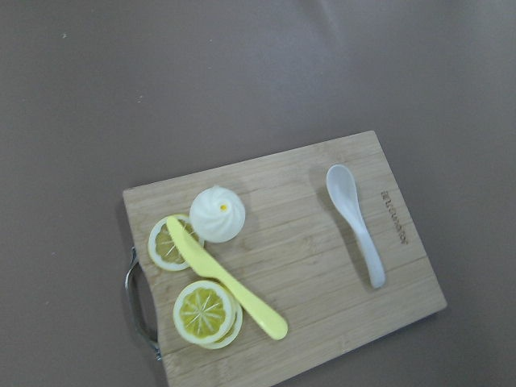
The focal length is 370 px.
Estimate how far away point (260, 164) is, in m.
0.461
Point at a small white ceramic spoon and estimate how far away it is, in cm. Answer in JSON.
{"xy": [341, 185], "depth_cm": 46.1}
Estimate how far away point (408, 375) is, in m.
0.433
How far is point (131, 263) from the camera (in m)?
0.400
